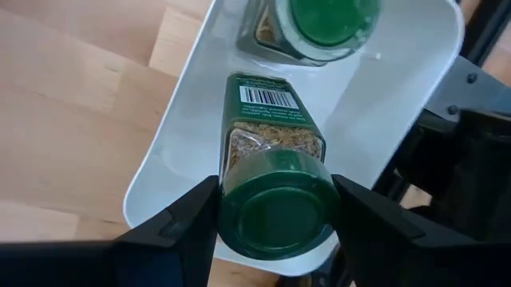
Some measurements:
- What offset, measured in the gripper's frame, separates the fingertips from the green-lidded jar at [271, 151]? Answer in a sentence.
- The fingertips need to go 4 millimeters left, 19 millimeters up and 10 millimeters back.
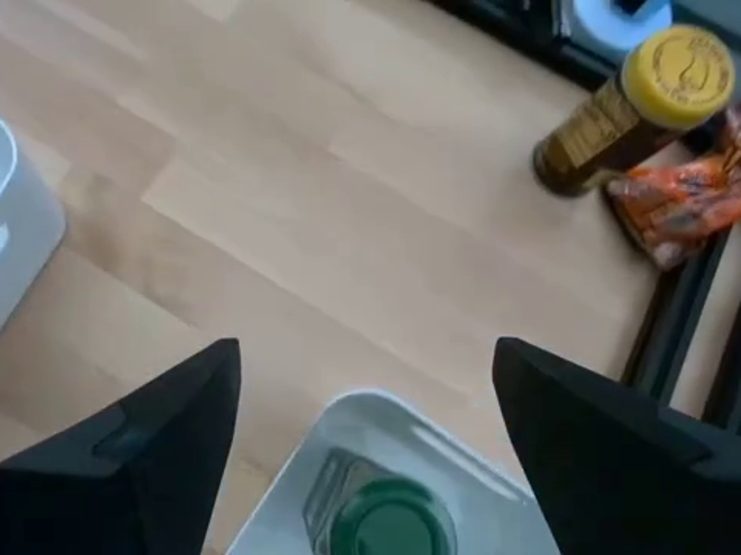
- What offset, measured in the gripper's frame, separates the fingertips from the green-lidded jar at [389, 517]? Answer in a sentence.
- The fingertips need to go 15 millimeters right, 100 millimeters down and 51 millimeters forward.
